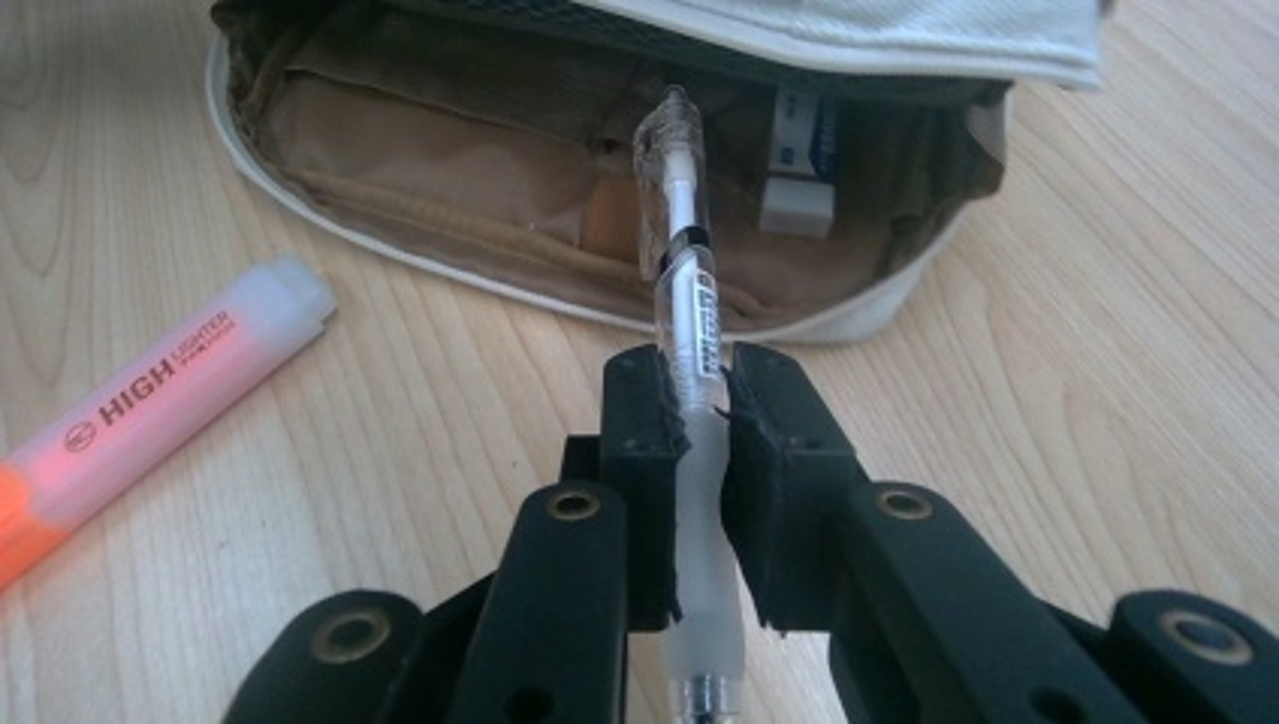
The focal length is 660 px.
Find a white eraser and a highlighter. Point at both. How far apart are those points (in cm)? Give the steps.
White eraser: pixel (797, 158), depth ≈ 17.1 cm
Highlighter: pixel (152, 393), depth ≈ 15.9 cm
Offset in the image plane ≈ 17.2 cm
Depth offset = 17.1 - 15.9 = 1.2 cm
Total distance = √(offset in the image plane² + depth offset²) = √(17.2² + 1.2²) = 17.2 cm
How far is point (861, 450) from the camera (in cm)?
15.6
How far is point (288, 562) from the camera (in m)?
0.153
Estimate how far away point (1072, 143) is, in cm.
19.0
